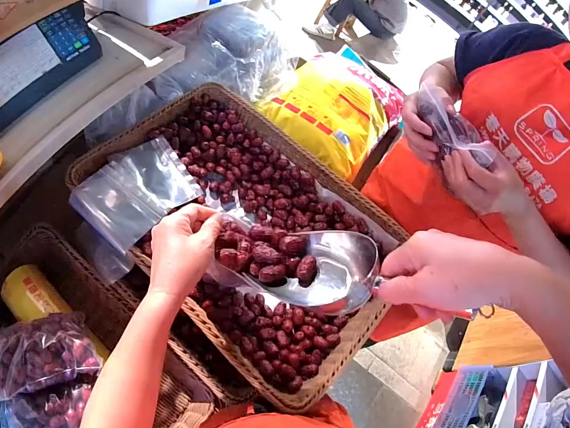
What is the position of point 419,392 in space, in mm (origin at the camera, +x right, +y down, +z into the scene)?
(654, 793, 1302)

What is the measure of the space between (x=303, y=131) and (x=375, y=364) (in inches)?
42.13

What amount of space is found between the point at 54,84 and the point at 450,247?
0.62 meters

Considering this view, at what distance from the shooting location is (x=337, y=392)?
121.4 cm

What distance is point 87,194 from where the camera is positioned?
504 millimetres

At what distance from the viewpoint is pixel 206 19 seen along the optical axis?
74.6cm

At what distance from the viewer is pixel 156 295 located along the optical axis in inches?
11.60

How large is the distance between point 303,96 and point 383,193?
1.122ft

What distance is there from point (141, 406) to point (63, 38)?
23.93 inches

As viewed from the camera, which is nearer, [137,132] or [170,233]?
[170,233]

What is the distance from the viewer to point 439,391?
1.27 m

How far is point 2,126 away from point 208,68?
46.1cm

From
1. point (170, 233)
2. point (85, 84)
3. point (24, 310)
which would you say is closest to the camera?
point (170, 233)

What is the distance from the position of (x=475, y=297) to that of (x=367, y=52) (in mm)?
2395

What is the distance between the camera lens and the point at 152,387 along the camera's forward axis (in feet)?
0.90

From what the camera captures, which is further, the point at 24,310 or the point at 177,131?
the point at 177,131

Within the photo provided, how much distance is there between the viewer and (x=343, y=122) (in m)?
0.82

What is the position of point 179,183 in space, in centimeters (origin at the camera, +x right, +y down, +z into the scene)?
(-18.9, -6.0, 58.7)

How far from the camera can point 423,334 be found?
146.0cm

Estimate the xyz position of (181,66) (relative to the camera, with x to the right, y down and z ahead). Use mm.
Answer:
(-224, -347, 689)

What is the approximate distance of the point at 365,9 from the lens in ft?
6.52

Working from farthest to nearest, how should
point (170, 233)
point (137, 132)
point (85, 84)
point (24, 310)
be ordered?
point (137, 132)
point (85, 84)
point (24, 310)
point (170, 233)
